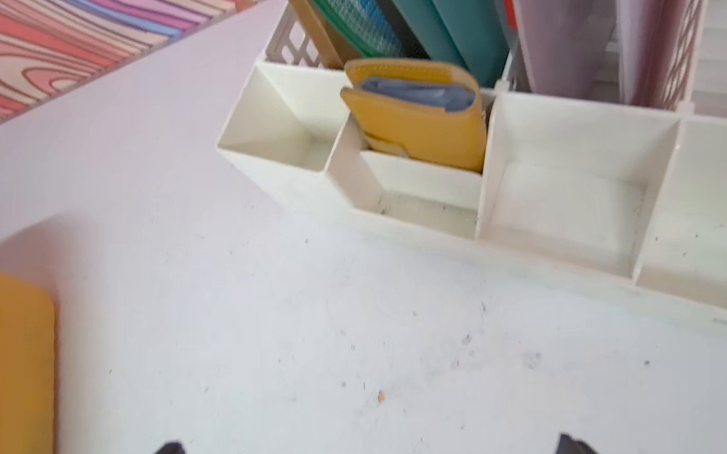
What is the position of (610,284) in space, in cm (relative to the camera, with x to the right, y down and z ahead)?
(12.6, 2.7, 21.8)

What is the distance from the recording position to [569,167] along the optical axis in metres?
0.252

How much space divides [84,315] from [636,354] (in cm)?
41.4

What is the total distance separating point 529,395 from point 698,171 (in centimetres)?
14.2

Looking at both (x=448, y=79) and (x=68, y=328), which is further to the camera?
(x=68, y=328)

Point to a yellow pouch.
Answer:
(416, 112)

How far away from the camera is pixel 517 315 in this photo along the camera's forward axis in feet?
0.871

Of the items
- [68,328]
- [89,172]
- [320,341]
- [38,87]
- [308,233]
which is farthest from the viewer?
[38,87]

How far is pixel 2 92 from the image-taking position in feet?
1.831

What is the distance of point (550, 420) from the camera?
0.241 meters

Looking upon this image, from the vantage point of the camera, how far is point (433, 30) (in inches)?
8.64

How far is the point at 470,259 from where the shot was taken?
27.7 centimetres

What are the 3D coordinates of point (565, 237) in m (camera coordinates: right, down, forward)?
(0.117, 0.005, 0.248)

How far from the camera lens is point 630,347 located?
240 millimetres

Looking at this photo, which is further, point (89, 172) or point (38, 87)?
point (38, 87)

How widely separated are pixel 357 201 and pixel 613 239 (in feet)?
0.499

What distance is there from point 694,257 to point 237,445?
0.302 metres

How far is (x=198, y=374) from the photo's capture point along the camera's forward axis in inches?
12.82
